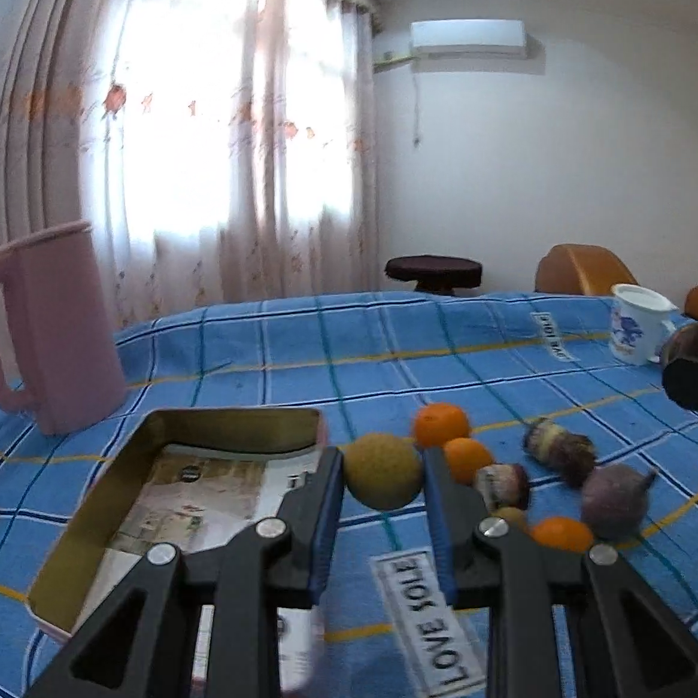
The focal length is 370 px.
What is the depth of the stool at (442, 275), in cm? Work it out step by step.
True span ≈ 59.1 cm
Opposite edges: (384, 269), (482, 279)
Apparent span = sqrt((482 - 384)^2 + (279 - 269)^2) = 99 px
Distance from the camera = focal length * true span / apparent span = 370 * 59.1 / 99 = 220.9 cm
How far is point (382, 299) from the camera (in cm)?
48.2
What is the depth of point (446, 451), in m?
0.245
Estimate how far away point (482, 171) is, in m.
2.221
